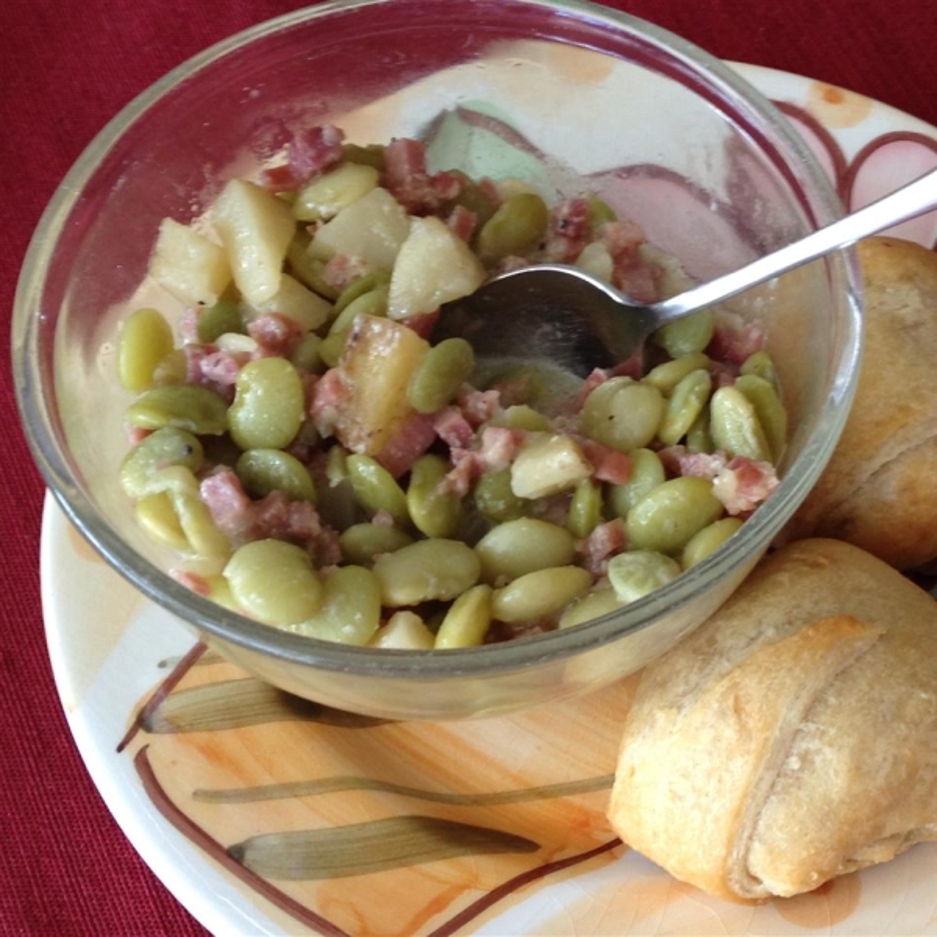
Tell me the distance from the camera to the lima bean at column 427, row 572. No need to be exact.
28 centimetres
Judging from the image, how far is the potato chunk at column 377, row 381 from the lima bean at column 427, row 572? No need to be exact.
4 centimetres
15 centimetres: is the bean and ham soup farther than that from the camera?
yes
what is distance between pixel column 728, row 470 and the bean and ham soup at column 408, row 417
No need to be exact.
6 centimetres
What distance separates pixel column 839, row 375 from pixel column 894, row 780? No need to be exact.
7 centimetres
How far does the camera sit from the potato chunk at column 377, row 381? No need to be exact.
30 centimetres
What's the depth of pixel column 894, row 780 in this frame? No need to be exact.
28 centimetres
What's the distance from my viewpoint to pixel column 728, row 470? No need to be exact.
29 centimetres
